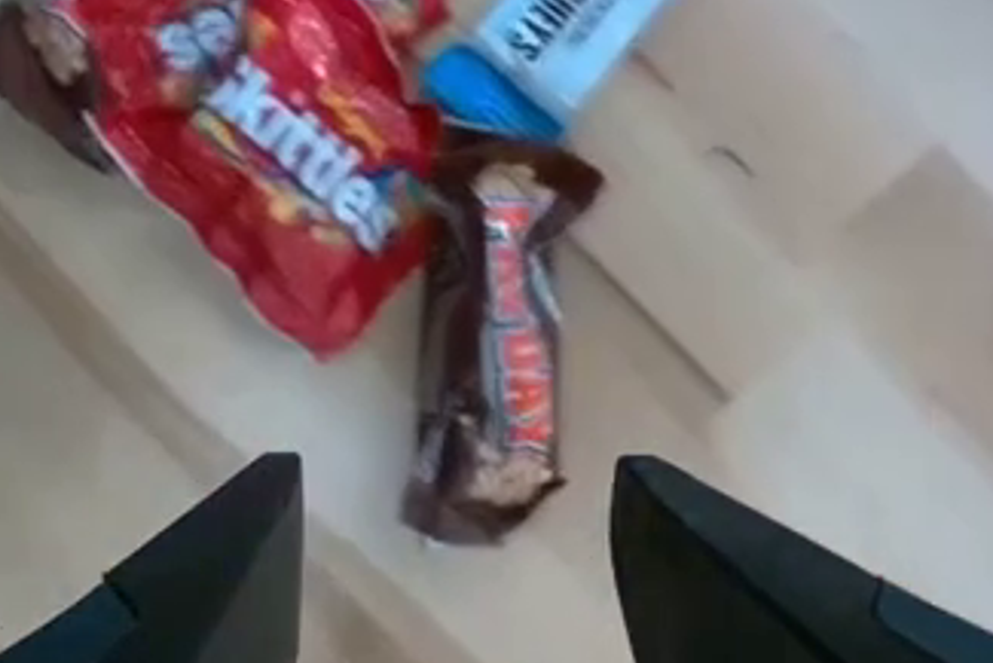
<question>Does the brown-wrapped candy bar at (511, 184) lie on the left-hand or right-hand side of the gripper?
(A) right (B) left</question>
<answer>A</answer>
<question>How far ahead of the fingertips is the brown-wrapped candy bar at (511, 184), measured along the gripper's pointing direction?
(A) 6.7 cm (B) 12.0 cm</question>
<answer>B</answer>
